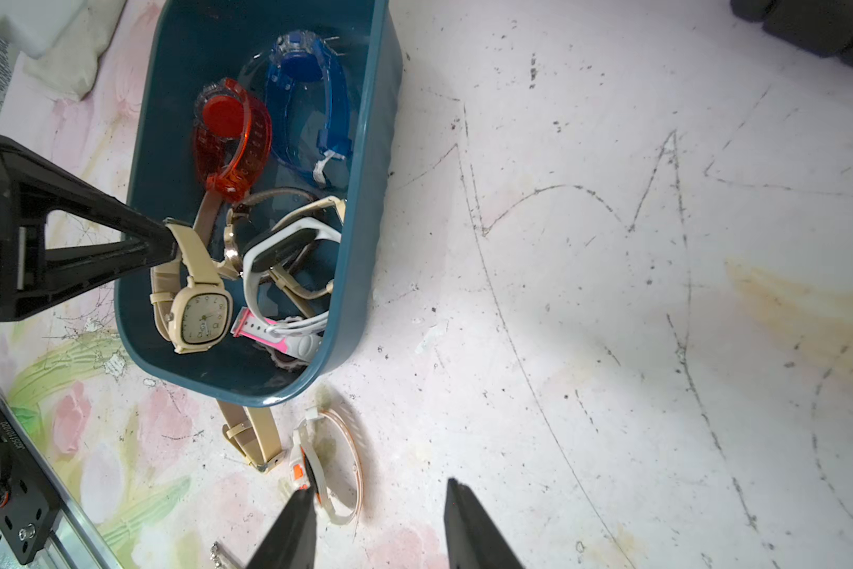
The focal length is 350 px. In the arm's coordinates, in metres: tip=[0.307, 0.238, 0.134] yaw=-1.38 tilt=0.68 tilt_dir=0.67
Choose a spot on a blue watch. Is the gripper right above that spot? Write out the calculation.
Blue watch: pixel (298, 56)
Where the gripper would land: (449, 426)
Offset right in the image ≈ -0.085 m
Offset up in the image ≈ 0.212 m
Image right, in the arm's axes = (cos(yaw), sin(yaw)) = (cos(-1.38), sin(-1.38)) = (0.190, -0.982)
Image up, in the arm's axes = (-sin(yaw), cos(yaw)) = (0.982, 0.190)
Move = offset right · image right + offset up · image up = -0.085 · (0.190, -0.982) + 0.212 · (0.982, 0.190) = (0.192, 0.124) m
New position = tip + move = (0.307, 0.238) + (0.192, 0.124) = (0.499, 0.362) m
Distance to move = √(0.192² + 0.124²) = 0.229 m
Lined up (within 0.02 m)? 0.229 ≥ 0.02, so no
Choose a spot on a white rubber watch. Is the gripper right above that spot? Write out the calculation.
White rubber watch: pixel (249, 266)
Where the gripper would land: (449, 426)
Offset right in the image ≈ -0.103 m
Offset up in the image ≈ 0.083 m
Image right, in the arm's axes = (cos(yaw), sin(yaw)) = (cos(-1.38), sin(-1.38)) = (0.190, -0.982)
Image up, in the arm's axes = (-sin(yaw), cos(yaw)) = (0.982, 0.190)
Move = offset right · image right + offset up · image up = -0.103 · (0.190, -0.982) + 0.083 · (0.982, 0.190) = (0.062, 0.117) m
New position = tip + move = (0.307, 0.238) + (0.062, 0.117) = (0.369, 0.355) m
Distance to move = √(0.062² + 0.117²) = 0.132 m
Lined up (within 0.02 m)? 0.132 ≥ 0.02, so no
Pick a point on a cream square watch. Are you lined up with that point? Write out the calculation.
Cream square watch: pixel (199, 316)
Where the gripper would land: (449, 426)
Offset right in the image ≈ -0.128 m
Offset up in the image ≈ 0.056 m
Image right, in the arm's axes = (cos(yaw), sin(yaw)) = (cos(-1.38), sin(-1.38)) = (0.190, -0.982)
Image up, in the arm's axes = (-sin(yaw), cos(yaw)) = (0.982, 0.190)
Move = offset right · image right + offset up · image up = -0.128 · (0.190, -0.982) + 0.056 · (0.982, 0.190) = (0.031, 0.136) m
New position = tip + move = (0.307, 0.238) + (0.031, 0.136) = (0.338, 0.374) m
Distance to move = √(0.031² + 0.136²) = 0.139 m
Lined up (within 0.02 m)? 0.139 ≥ 0.02, so no
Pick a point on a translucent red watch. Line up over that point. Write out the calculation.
Translucent red watch: pixel (228, 114)
Where the gripper would land: (449, 426)
Offset right in the image ≈ -0.145 m
Offset up in the image ≈ 0.192 m
Image right, in the arm's axes = (cos(yaw), sin(yaw)) = (cos(-1.38), sin(-1.38)) = (0.190, -0.982)
Image up, in the arm's axes = (-sin(yaw), cos(yaw)) = (0.982, 0.190)
Move = offset right · image right + offset up · image up = -0.145 · (0.190, -0.982) + 0.192 · (0.982, 0.190) = (0.161, 0.179) m
New position = tip + move = (0.307, 0.238) + (0.161, 0.179) = (0.468, 0.417) m
Distance to move = √(0.161² + 0.179²) = 0.241 m
Lined up to begin with (within 0.02 m)? 0.241 ≥ 0.02, so no
